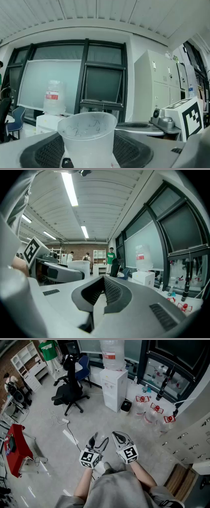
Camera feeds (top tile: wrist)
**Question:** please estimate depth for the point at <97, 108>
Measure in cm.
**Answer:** 133 centimeters

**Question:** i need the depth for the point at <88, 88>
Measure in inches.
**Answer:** 62 inches

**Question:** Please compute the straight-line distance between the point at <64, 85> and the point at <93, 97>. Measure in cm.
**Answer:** 82 centimeters

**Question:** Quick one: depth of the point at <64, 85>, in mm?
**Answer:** 848 millimeters

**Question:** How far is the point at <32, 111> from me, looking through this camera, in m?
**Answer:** 1.21 meters

